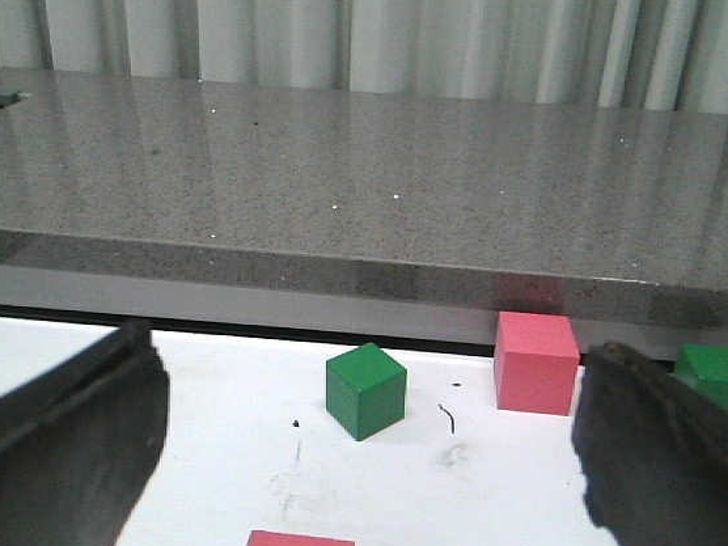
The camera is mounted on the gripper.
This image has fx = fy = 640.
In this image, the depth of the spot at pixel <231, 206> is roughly 67 cm.
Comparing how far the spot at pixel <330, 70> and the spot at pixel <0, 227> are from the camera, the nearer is the spot at pixel <0, 227>.
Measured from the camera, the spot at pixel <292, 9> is 108 cm away.
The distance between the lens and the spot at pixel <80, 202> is 67 cm.
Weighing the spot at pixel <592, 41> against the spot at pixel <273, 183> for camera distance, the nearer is the spot at pixel <273, 183>.
